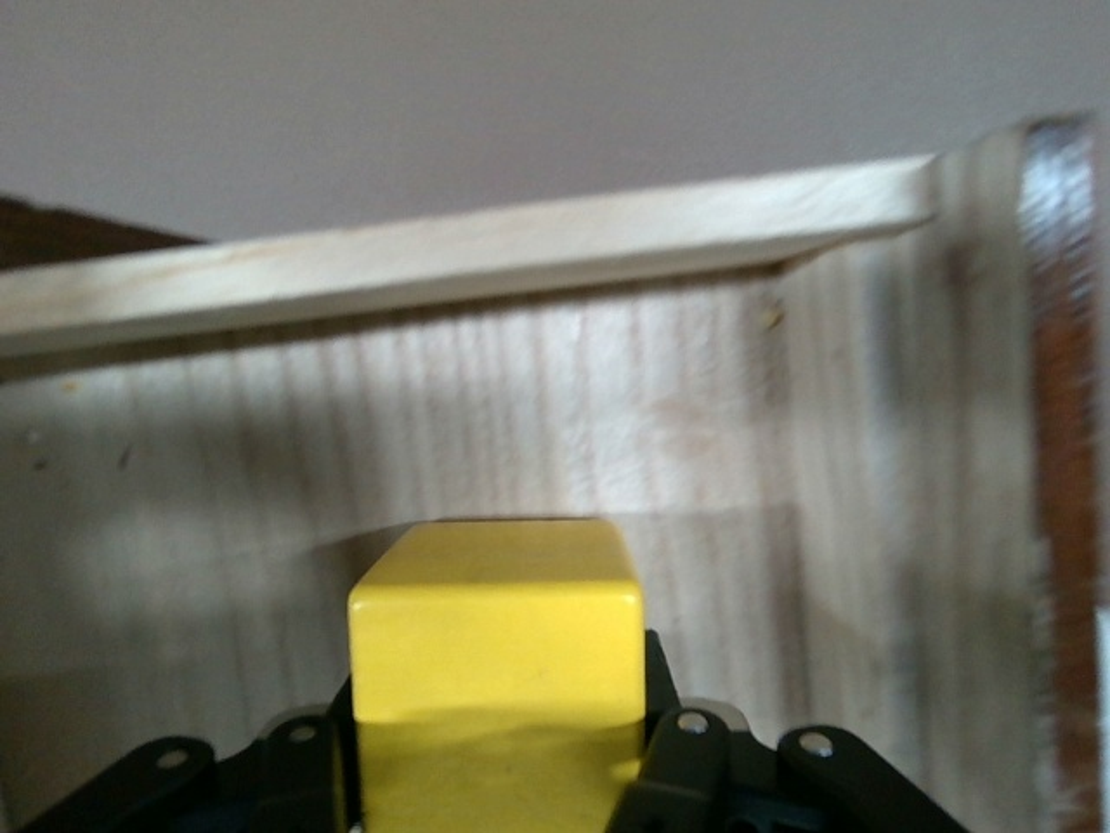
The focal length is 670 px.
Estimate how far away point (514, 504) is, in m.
0.17
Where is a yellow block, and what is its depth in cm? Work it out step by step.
Position in the image: (498, 629)
Opposite edges: (352, 676), (642, 676)
Size in the image = 642 - 352 = 290 px
Physical size ≈ 5.1 cm
Depth = focal length × physical size / size in the image = 670 × 5.1 / 290 = 11.8 cm
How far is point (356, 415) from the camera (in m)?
0.17
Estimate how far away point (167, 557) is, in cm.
17.2
